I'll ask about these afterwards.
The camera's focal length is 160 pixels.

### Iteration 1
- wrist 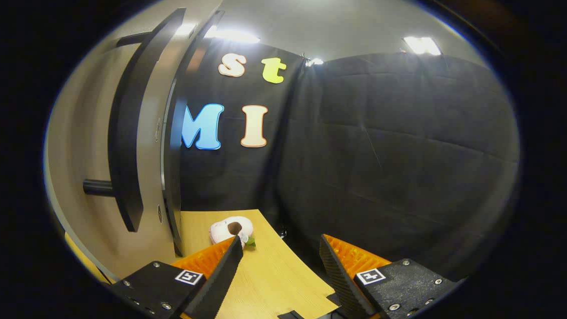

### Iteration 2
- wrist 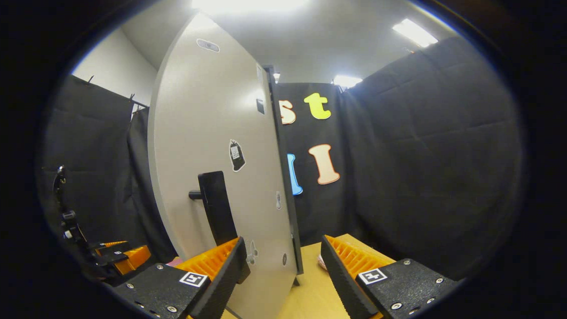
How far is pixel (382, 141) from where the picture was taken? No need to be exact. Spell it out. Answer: thirty-three inches
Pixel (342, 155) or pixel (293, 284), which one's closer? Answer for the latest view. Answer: pixel (293, 284)
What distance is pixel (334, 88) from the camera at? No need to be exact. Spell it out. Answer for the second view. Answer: forty-eight inches
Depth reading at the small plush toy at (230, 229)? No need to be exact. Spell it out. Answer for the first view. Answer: eighteen inches
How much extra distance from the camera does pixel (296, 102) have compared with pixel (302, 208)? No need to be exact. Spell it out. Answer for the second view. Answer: ten inches
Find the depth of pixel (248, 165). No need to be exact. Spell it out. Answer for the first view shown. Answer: thirty-three inches
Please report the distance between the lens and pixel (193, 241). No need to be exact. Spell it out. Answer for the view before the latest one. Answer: seventeen inches
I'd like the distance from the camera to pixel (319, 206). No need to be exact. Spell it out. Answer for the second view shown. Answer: thirty-five inches
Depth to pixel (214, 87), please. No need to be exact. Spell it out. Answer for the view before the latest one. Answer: twenty-nine inches
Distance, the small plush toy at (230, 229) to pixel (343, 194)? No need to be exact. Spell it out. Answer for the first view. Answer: twenty inches
